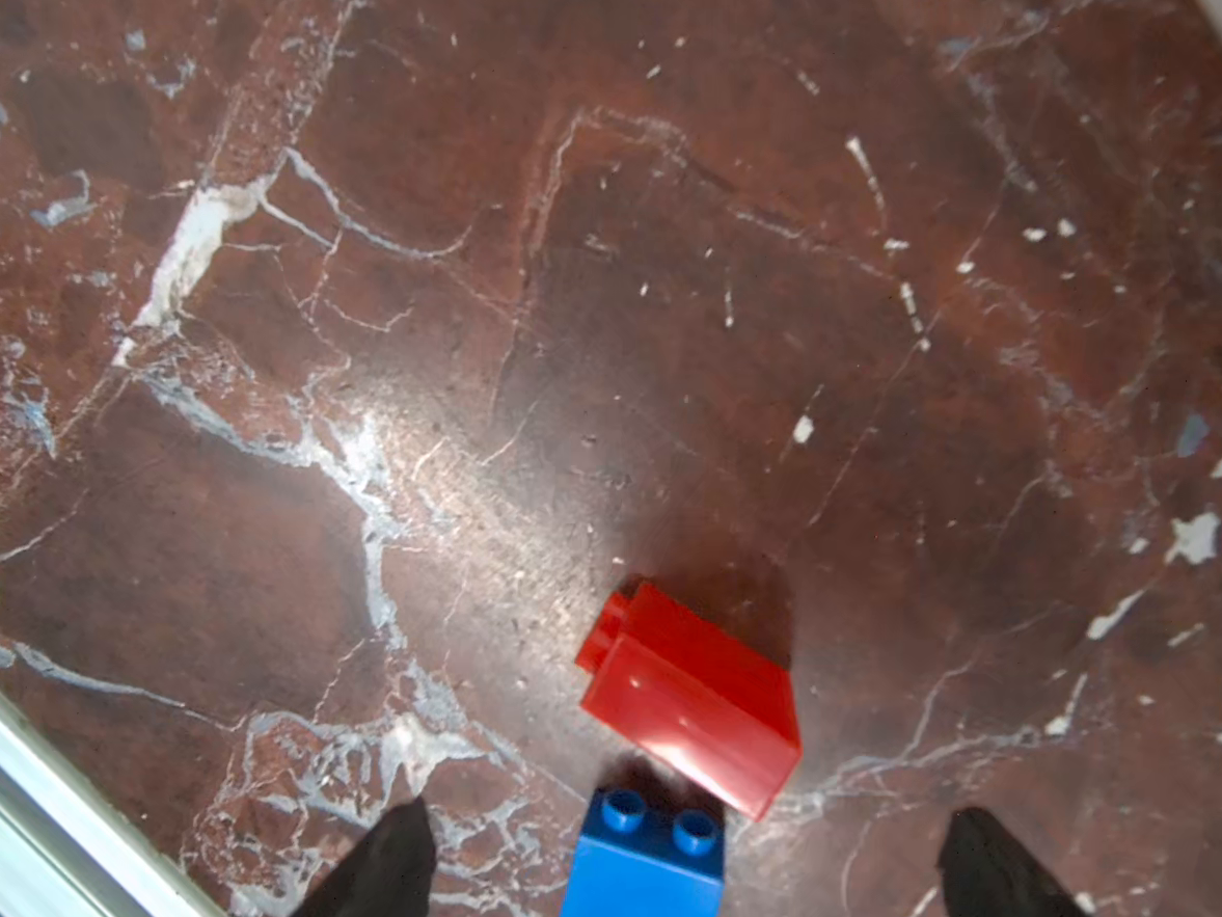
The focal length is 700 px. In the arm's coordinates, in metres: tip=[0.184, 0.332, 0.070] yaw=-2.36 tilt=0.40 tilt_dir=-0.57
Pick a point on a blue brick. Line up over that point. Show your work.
Blue brick: at (645, 888)
Going straight down, the gripper lands at: (701, 727)
Offset right in the image ≈ -0.013 m
Offset up in the image ≈ -0.041 m
Image right, in the arm's axes = (cos(yaw), sin(yaw)) = (cos(-2.36), sin(-2.36)) = (-0.710, -0.704)
Image up, in the arm's axes = (-sin(yaw), cos(yaw)) = (0.704, -0.710)
Move = offset right × image right + offset up × image up = -0.013 × (-0.710, -0.704) + (-0.041) × (0.704, -0.710) = (-0.020, 0.038) m
Goal = tip + move = (0.184, 0.332) + (-0.020, 0.038) = (0.164, 0.370) m
Length of the move = √((-0.020)² + 0.038²) = 0.043 m
Lined up before moving (within 0.02 m)? 0.043 ≥ 0.02, so no
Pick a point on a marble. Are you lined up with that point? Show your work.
Marble: at (375, 231)
Going straight down, the gripper lands at: (701, 727)
Offset right in the image ≈ -0.075 m
Offset up in the image ≈ 0.087 m
Image right, in the arm's axes = (cos(yaw), sin(yaw)) = (cos(-2.36), sin(-2.36)) = (-0.710, -0.704)
Image up, in the arm's axes = (-sin(yaw), cos(yaw)) = (0.704, -0.710)
Move = offset right × image right + offset up × image up = -0.075 × (-0.710, -0.704) + 0.087 × (0.704, -0.710) = (0.114, -0.009) m
Goal = tip + move = (0.184, 0.332) + (0.114, -0.009) = (0.298, 0.323) m
Length of the move = √(0.114² + (-0.009)²) = 0.114 m
Lined up (within 0.02 m)? 0.114 ≥ 0.02, so no
